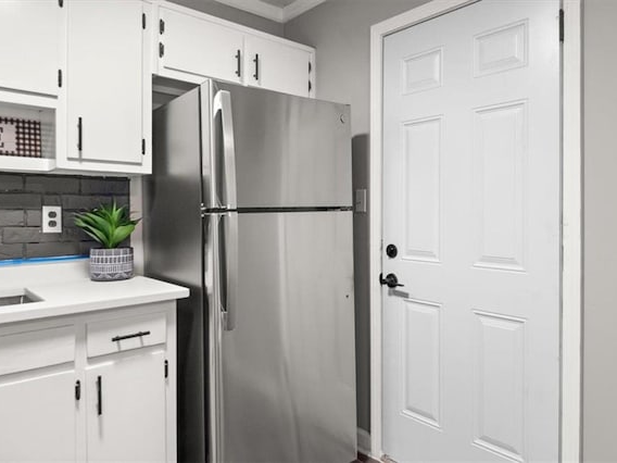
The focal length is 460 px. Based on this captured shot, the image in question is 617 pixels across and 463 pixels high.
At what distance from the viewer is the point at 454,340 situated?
1978mm

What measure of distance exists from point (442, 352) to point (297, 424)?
2.35 feet

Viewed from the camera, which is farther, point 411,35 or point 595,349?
point 411,35

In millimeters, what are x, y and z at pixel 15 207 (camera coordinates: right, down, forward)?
(-1255, -105, 1995)

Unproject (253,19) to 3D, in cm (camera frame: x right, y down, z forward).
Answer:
(-32, -126, 273)

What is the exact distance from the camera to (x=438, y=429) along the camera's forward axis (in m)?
2.05

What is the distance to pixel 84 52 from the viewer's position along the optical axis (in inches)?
73.0

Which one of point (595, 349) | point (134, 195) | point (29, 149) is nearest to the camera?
point (595, 349)

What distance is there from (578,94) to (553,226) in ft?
1.51

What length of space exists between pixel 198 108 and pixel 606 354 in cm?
173

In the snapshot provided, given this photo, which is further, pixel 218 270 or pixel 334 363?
pixel 334 363

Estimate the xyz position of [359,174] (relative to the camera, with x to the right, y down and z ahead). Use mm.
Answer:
(263, -296, 2380)

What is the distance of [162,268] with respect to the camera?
215 cm

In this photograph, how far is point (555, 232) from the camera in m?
1.63

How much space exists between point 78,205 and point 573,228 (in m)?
2.07

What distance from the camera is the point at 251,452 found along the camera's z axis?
6.21ft

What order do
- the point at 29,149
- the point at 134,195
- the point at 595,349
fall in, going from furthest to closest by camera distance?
1. the point at 134,195
2. the point at 29,149
3. the point at 595,349

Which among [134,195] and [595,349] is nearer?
[595,349]

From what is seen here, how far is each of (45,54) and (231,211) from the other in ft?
3.04

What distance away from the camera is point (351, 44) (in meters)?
2.41

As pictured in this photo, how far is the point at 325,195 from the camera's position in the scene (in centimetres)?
211

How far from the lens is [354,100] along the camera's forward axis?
7.86 ft

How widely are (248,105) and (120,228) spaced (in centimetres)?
81
